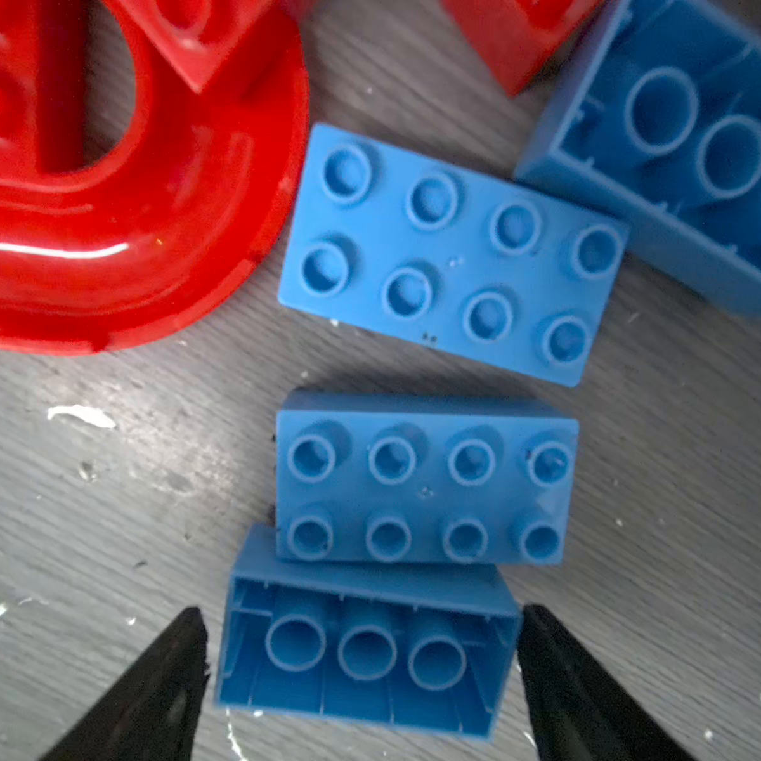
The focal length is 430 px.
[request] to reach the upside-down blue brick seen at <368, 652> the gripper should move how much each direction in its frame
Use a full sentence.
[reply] The TCP reaches the upside-down blue brick seen at <368, 652> after a tool-frame translation of 0.1 cm right, 0.7 cm down and 0.1 cm back.
